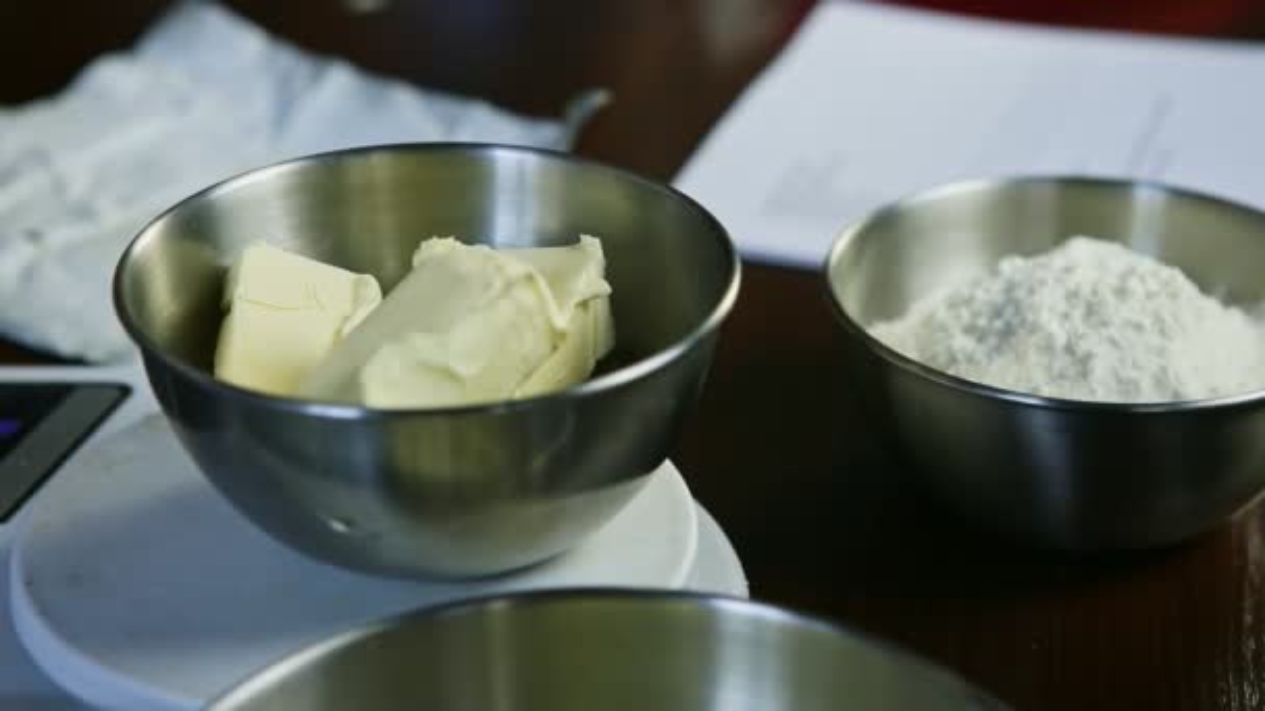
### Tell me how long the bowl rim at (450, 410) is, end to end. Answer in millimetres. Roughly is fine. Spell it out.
One hundred sixty millimetres.

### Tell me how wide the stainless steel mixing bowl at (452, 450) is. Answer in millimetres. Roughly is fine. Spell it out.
One hundred fifty millimetres.

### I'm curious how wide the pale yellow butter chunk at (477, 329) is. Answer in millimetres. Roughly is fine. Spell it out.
Forty-four millimetres.

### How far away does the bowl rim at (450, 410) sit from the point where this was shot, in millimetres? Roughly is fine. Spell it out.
Six hundred nine millimetres.

